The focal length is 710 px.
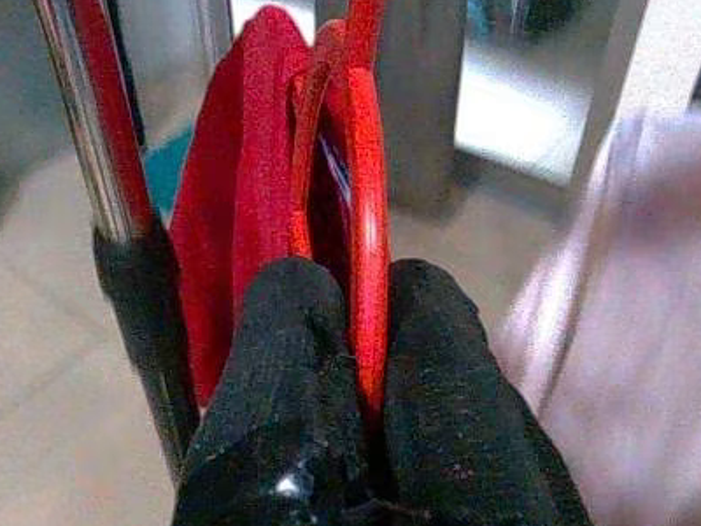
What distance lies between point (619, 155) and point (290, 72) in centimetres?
12.8

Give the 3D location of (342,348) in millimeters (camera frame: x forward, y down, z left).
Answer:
(72, 8, 1)

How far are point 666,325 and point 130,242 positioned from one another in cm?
17.2

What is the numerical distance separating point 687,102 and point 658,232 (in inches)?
20.12

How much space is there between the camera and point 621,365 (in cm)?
23.5

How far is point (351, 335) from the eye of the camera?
0.075 m

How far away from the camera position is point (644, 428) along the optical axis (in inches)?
8.86

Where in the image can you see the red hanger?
[358,200]

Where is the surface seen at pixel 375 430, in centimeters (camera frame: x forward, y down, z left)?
(7.0, 1.6, -0.2)

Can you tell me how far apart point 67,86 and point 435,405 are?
0.175m

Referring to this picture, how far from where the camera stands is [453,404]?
0.214ft

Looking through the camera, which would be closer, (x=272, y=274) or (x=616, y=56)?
(x=272, y=274)

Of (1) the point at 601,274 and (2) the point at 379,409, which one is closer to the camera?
(2) the point at 379,409

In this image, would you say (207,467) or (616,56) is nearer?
(207,467)

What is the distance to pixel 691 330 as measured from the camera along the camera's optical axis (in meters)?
0.207

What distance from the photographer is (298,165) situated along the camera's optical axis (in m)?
0.114

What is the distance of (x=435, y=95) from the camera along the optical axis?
1085 millimetres

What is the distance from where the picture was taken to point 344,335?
0.244 ft
